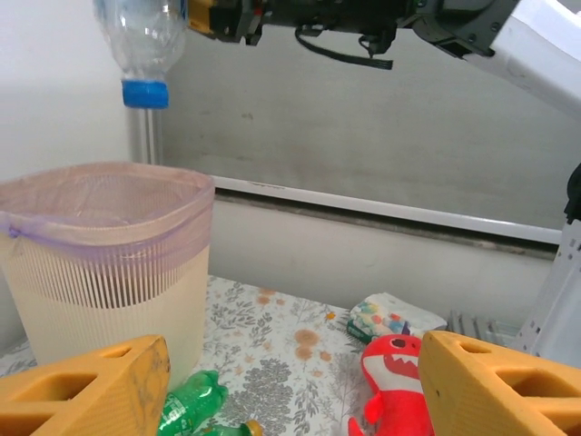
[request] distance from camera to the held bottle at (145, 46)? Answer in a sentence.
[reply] The picture puts the held bottle at (145, 46) at a depth of 25.8 cm.
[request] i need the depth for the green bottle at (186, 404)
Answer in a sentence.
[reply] The camera sees the green bottle at (186, 404) at a depth of 45.5 cm.
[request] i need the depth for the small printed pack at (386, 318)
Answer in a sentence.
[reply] From where the picture was taken, the small printed pack at (386, 318) is about 65.3 cm away.
